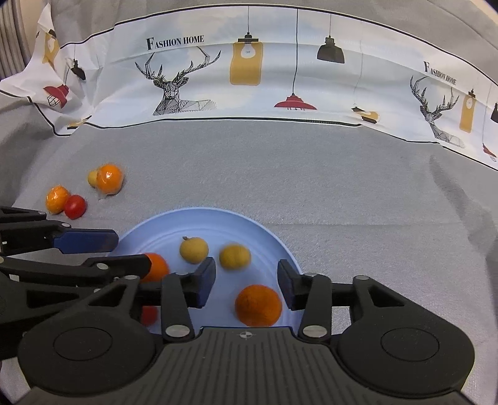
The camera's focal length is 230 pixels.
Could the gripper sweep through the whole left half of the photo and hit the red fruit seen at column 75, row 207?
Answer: yes
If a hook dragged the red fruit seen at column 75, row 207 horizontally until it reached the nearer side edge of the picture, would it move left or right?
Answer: left
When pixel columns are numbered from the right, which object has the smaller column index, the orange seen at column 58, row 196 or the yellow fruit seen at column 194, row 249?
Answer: the yellow fruit
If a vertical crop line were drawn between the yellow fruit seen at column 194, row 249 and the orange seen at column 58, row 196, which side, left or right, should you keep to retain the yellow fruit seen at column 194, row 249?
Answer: right
